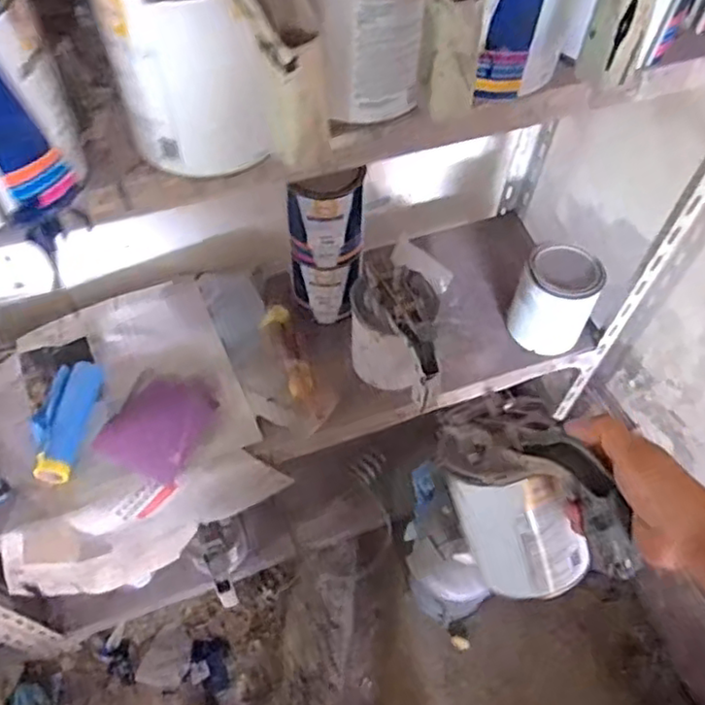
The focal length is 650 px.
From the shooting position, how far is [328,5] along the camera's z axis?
40.3cm

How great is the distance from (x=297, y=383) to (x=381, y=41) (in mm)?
559

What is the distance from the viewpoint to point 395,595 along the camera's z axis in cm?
135.2

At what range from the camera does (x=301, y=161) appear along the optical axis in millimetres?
369

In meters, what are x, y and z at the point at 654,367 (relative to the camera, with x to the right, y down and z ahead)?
(0.490, 0.024, 1.052)

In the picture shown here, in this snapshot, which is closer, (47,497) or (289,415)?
(47,497)

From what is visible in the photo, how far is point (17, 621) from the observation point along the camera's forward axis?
1.042 meters

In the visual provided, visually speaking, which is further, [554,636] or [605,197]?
[554,636]

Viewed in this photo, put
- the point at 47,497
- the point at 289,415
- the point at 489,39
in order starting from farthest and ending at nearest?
the point at 289,415
the point at 47,497
the point at 489,39

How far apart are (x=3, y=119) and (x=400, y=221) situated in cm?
95.7

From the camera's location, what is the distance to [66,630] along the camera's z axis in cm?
121.0

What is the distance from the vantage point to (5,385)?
90.1cm

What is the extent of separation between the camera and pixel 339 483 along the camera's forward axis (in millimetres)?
1327

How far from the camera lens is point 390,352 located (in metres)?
0.913

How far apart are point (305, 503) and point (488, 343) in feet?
1.812

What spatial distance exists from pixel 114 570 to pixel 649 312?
910mm

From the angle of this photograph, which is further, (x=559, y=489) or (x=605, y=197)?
(x=605, y=197)

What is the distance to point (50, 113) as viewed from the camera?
38.3cm

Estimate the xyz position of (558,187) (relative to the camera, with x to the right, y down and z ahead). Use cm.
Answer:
(36.1, -28.8, 113.6)

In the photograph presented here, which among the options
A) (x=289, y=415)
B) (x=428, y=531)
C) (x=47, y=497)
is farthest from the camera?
(x=428, y=531)

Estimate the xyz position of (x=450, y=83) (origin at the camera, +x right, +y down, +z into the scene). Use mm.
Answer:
(57, -156, 376)

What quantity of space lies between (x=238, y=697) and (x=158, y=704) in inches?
5.95

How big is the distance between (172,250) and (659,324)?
30.87 inches
